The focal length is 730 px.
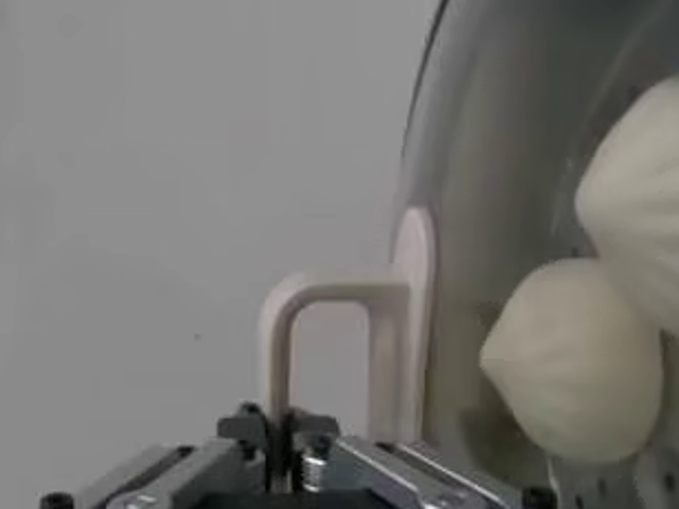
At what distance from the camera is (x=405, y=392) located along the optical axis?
25.2 cm

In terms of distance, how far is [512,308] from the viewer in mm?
298

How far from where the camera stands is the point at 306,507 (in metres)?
0.168

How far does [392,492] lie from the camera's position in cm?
17.6

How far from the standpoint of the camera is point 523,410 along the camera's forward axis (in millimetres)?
295

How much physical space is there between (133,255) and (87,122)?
0.098 metres

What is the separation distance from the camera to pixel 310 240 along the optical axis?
1.713 ft

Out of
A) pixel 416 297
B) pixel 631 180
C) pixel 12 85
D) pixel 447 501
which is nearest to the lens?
pixel 447 501

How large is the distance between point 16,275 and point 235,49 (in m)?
0.219

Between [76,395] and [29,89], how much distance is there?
217 mm

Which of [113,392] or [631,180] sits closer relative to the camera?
[631,180]

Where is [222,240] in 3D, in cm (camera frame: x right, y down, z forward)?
(-8.4, -1.0, 51.0)

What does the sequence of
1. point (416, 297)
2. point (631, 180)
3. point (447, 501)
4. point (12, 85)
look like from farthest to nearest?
point (12, 85), point (416, 297), point (631, 180), point (447, 501)

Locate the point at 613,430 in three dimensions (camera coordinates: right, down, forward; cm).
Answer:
(9.7, 6.3, 27.9)

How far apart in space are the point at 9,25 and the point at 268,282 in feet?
0.830

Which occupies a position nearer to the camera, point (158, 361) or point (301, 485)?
point (301, 485)

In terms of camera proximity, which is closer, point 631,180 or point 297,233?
point 631,180

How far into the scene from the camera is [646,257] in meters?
0.209

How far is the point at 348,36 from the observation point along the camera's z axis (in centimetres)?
51.0

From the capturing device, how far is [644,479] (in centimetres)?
29.0

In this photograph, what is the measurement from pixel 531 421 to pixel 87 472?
0.343 m

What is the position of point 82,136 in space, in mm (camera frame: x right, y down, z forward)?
(-179, -82, 488)

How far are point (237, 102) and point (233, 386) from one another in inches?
7.89
